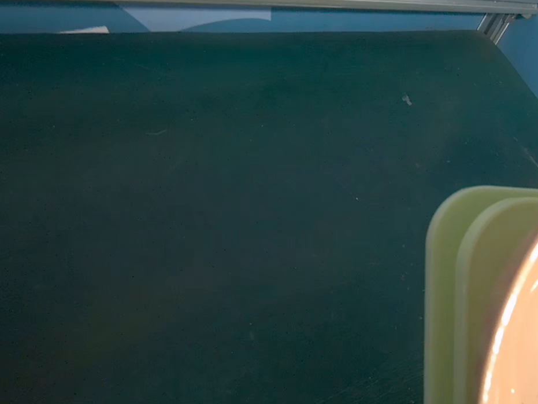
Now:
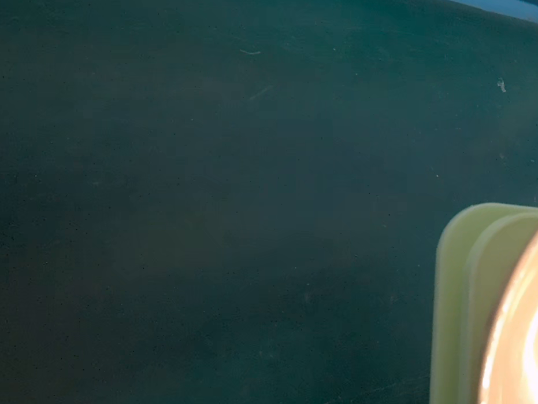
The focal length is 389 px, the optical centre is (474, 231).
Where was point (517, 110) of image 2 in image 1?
[426, 119]
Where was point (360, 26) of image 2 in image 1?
[258, 80]
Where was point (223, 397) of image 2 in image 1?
out of view
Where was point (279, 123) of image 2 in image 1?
[196, 190]
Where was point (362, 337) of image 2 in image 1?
[310, 356]
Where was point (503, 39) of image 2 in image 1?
[402, 56]
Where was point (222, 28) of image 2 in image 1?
[124, 118]
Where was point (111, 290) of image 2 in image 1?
[71, 372]
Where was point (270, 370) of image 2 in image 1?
out of view
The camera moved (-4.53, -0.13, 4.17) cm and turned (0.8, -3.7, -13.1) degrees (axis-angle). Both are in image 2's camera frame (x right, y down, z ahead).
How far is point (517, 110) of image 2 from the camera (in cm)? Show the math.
Match in image 1: (426, 119)
Lens distortion: small, but non-square pixels can throw off triangulation
Depth ≈ 42.3 cm
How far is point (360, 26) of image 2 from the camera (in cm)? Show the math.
Match in image 1: (258, 80)
Lens distortion: small, but non-square pixels can throw off triangulation
Depth ≈ 33.2 cm
